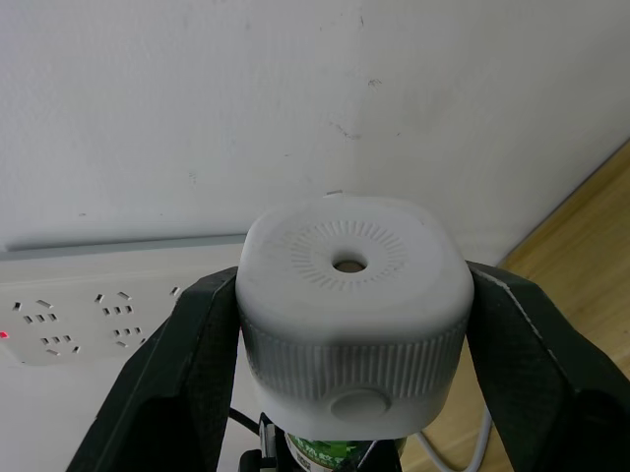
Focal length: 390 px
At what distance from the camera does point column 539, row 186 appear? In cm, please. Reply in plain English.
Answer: Looks like 28.1 cm.
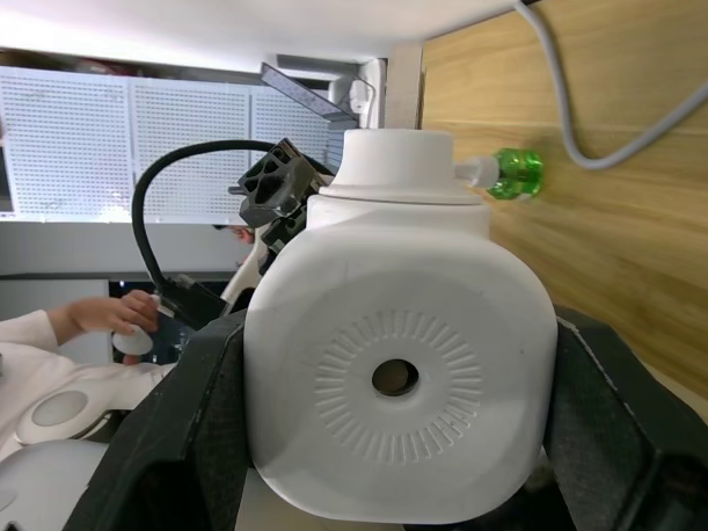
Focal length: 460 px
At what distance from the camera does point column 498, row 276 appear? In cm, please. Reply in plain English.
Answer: Looks like 7.7 cm.
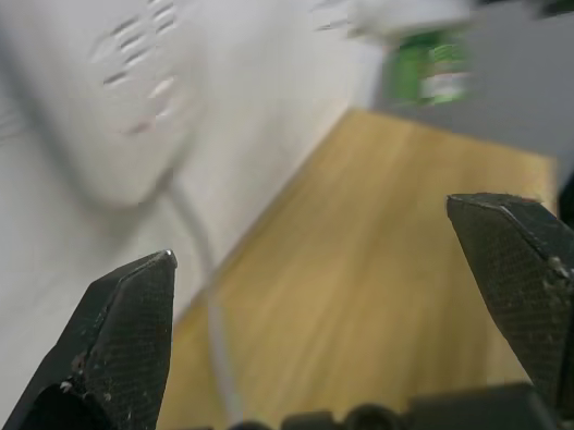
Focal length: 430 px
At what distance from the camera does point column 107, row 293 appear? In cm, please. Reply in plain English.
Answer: Looks like 7.8 cm.
